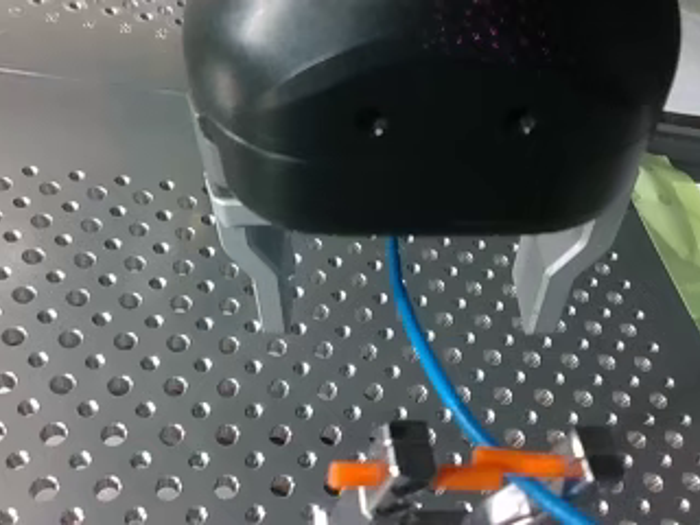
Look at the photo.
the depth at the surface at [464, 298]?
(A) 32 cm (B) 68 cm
(A)
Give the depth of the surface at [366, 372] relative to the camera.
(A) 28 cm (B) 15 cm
(A)
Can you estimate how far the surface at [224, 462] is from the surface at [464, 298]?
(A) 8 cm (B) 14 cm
(B)
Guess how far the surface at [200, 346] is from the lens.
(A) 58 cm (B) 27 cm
(B)
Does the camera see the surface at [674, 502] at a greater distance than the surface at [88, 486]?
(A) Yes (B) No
(A)
